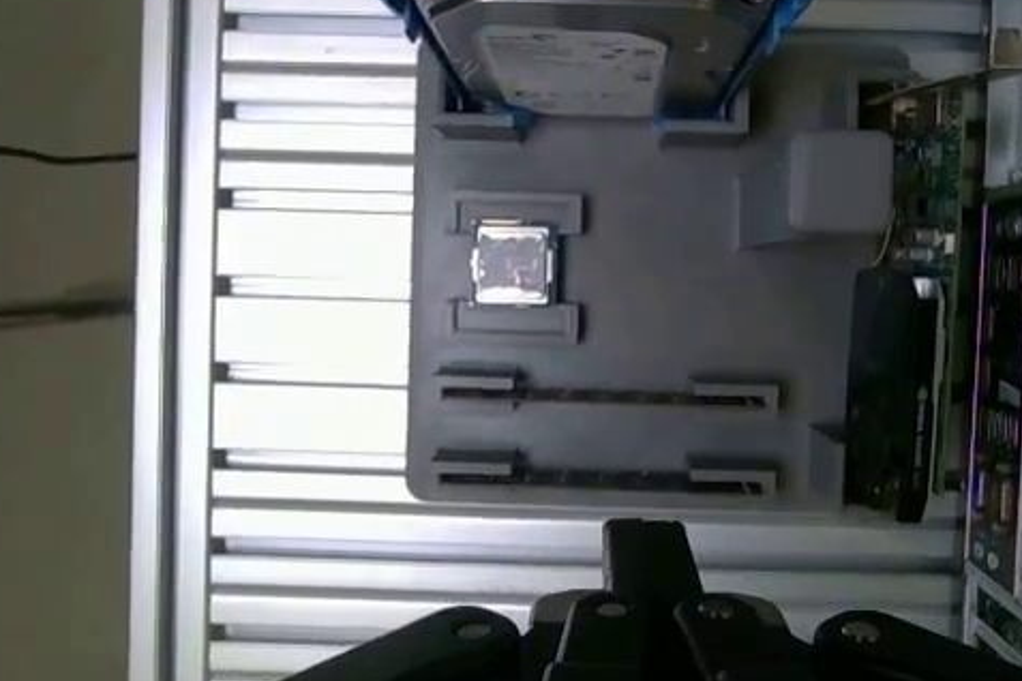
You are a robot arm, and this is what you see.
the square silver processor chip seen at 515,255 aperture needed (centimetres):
3.4
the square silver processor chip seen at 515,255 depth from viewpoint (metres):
0.359
